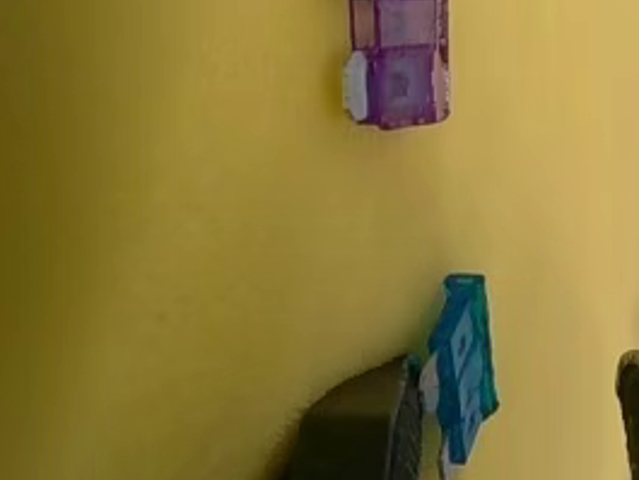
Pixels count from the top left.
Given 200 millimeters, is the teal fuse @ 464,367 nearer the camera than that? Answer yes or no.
yes
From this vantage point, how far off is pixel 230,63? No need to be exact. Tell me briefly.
Estimated at 73 millimeters.
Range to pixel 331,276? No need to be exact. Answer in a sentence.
It's 89 millimeters away.
